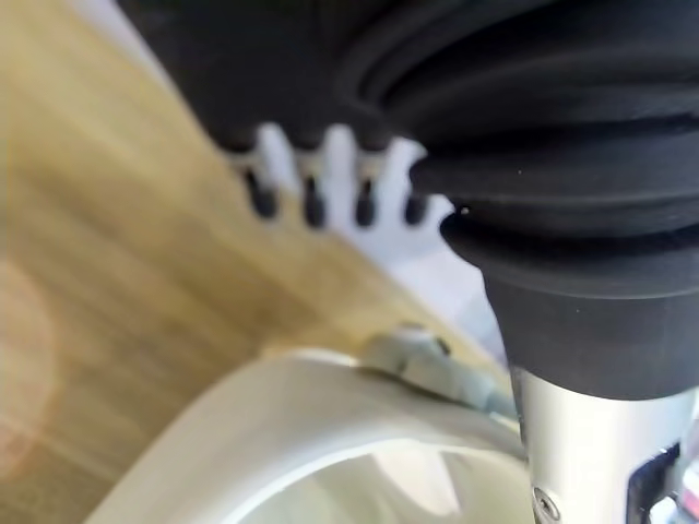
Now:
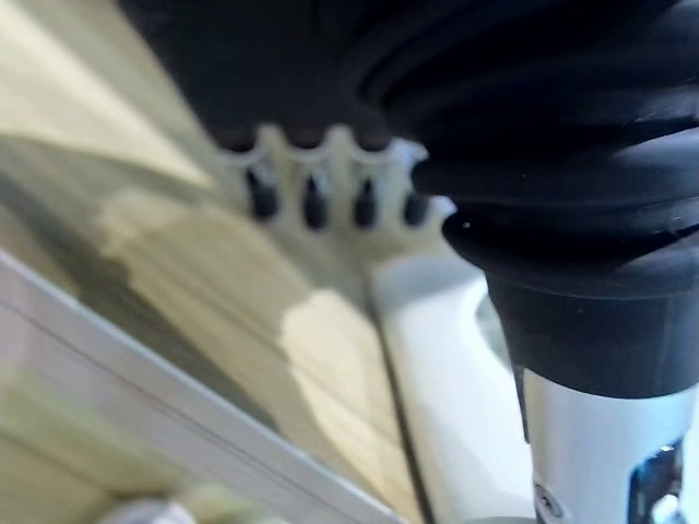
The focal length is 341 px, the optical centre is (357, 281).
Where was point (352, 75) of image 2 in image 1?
on the gripper
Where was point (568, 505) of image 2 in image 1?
moved
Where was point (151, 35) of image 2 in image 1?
on the gripper
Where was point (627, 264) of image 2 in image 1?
on the gripper
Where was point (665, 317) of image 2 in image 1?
on the gripper
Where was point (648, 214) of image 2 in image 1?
on the gripper
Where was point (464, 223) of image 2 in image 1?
on the gripper
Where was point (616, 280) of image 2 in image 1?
on the gripper
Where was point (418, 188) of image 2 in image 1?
on the gripper
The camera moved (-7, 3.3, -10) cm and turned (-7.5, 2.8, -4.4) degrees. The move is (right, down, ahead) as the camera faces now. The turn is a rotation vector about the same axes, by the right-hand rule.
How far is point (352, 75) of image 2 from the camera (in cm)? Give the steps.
In image 1: it moves with the camera, so can't triangulate
Depth by eye: about 7.5 cm
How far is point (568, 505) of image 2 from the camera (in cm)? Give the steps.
In image 1: it moved, so can't triangulate
Depth by eye: about 11.3 cm
